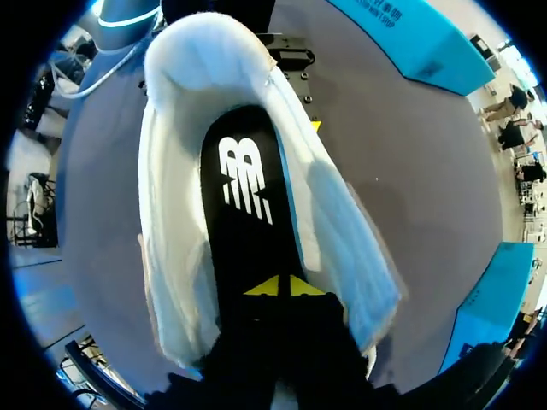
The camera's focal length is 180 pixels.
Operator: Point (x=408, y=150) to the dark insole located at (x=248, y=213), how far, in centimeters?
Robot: 18.9 centimeters or so.
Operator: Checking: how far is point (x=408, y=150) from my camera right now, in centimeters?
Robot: Depth: 16.6 centimeters.
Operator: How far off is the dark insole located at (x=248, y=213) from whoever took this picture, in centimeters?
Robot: The dark insole located at (x=248, y=213) sits about 10.9 centimeters away.
